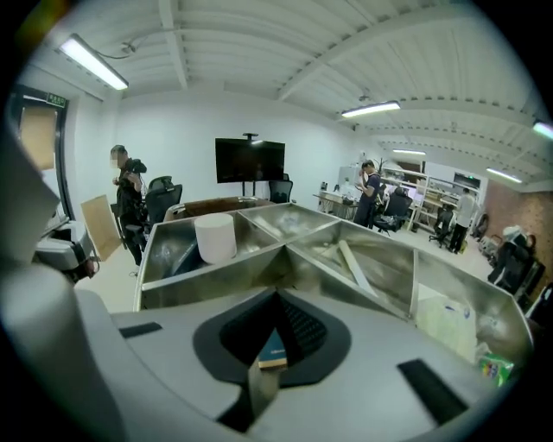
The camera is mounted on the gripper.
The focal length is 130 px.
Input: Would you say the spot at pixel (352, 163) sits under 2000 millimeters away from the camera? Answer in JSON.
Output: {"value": false}
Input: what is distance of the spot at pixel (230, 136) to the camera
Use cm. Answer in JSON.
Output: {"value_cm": 218.5}
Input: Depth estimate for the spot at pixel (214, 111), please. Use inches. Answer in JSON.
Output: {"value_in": 74.8}
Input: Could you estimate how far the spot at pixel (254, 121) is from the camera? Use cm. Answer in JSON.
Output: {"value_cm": 222.9}
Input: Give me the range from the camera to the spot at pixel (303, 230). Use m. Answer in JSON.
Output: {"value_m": 0.452}
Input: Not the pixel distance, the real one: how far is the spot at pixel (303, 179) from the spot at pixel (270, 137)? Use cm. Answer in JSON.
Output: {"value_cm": 123.0}
